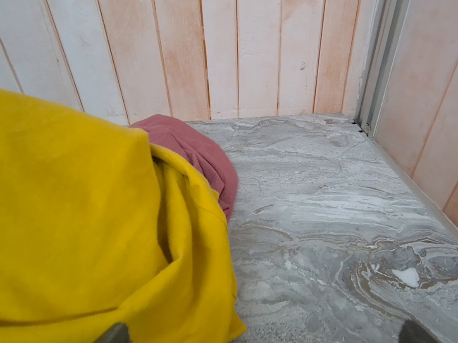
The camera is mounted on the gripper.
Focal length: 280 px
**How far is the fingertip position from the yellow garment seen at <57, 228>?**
9.2 cm

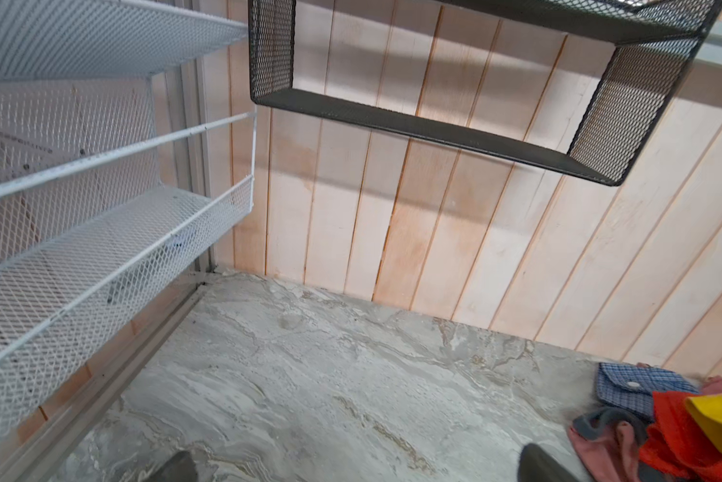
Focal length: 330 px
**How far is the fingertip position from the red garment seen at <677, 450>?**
39.0 cm

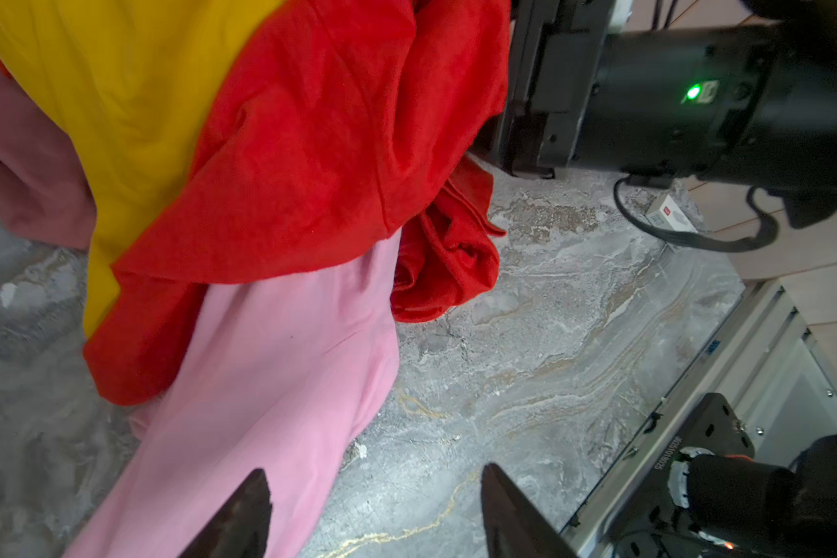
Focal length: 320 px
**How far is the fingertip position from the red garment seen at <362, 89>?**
12.9 cm

